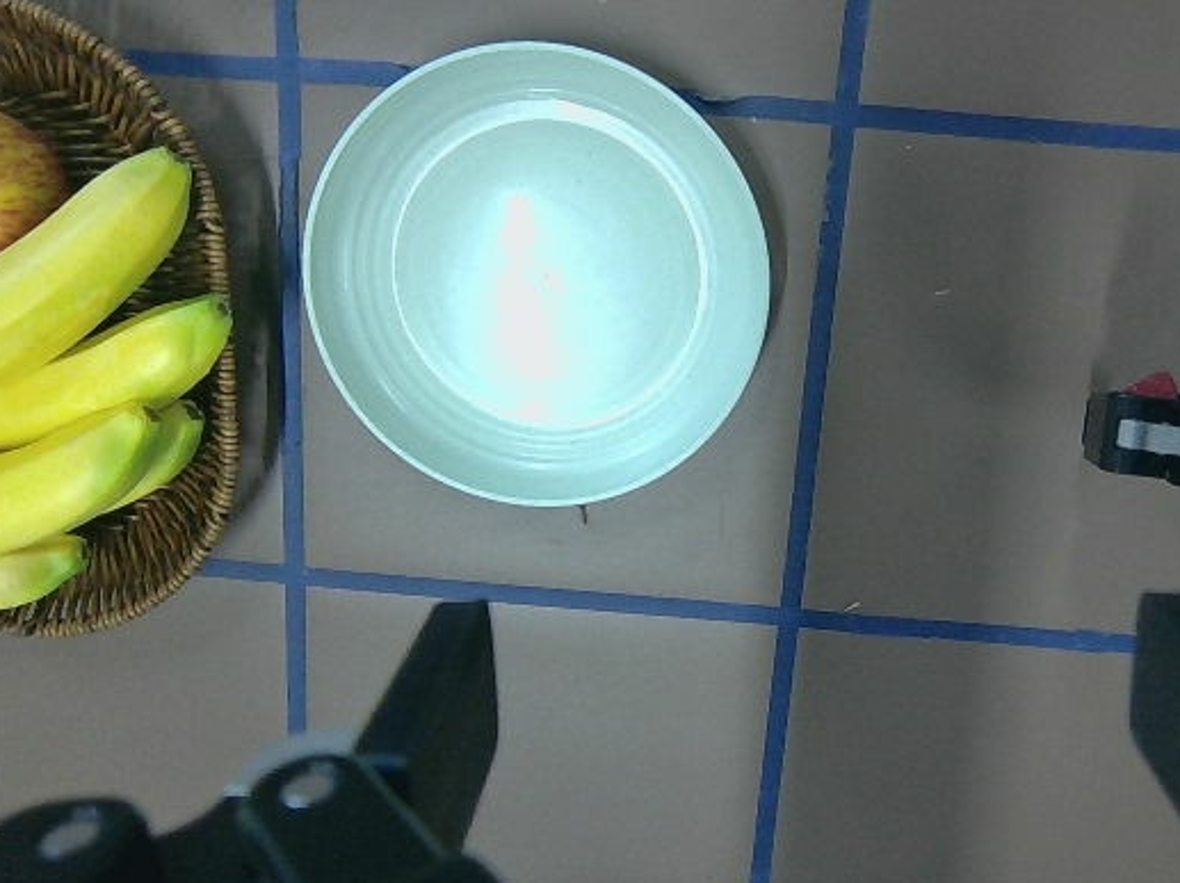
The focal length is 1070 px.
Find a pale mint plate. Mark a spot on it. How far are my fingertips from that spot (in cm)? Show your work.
Where the fingertips would meet: at (811, 620), depth ≈ 15.9 cm
Pale mint plate: at (537, 256), depth ≈ 46.4 cm
Forward = object depth - fingertip depth = 46.4 - 15.9 = 30.5 cm
Right of the fingertips ≈ -9.7 cm
Down from the fingertips ≈ -8.4 cm
Distance = sqrt(forward^2 + right^2 + down^2) = sqrt(30.5^2 + (-9.7)^2 + (-8.4)^2) = 33.1 cm
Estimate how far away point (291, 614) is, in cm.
51.5
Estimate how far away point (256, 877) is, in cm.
8.9
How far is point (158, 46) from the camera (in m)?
0.45
